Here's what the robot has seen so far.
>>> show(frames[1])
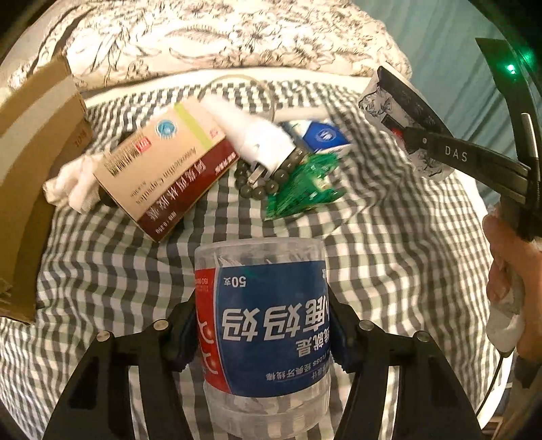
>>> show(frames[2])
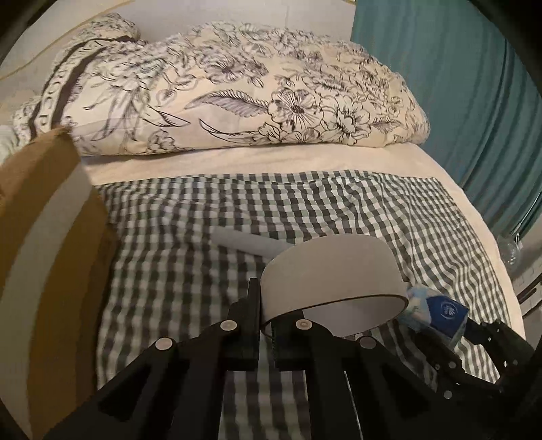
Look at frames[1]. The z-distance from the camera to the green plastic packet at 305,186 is 16.2 centimetres.
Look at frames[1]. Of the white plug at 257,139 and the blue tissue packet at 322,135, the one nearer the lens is the white plug.
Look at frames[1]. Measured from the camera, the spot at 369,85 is 15.2 centimetres away.
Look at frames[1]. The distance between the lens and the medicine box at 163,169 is 13.6 centimetres.
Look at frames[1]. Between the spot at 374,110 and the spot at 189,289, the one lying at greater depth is the spot at 374,110.
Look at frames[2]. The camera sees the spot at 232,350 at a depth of 6.9 centimetres.
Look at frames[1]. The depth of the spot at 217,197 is 18.1 centimetres.
